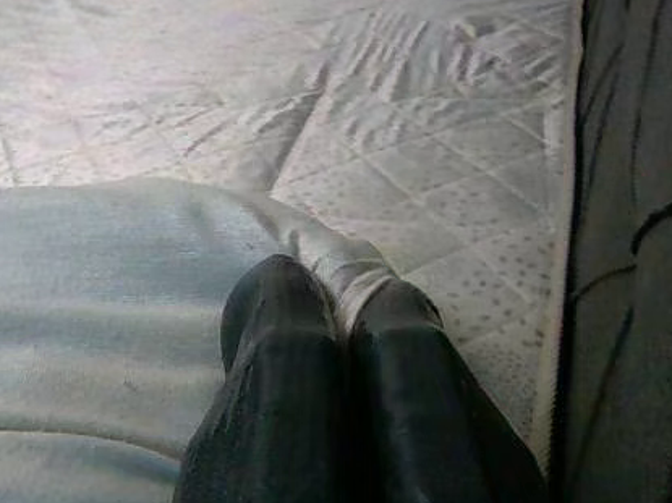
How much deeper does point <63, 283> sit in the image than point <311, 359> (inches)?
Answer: 2.0 in
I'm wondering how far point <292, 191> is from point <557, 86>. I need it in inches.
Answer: 14.3 in
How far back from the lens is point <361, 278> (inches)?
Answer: 4.1 in
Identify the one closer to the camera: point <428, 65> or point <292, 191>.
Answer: point <292, 191>
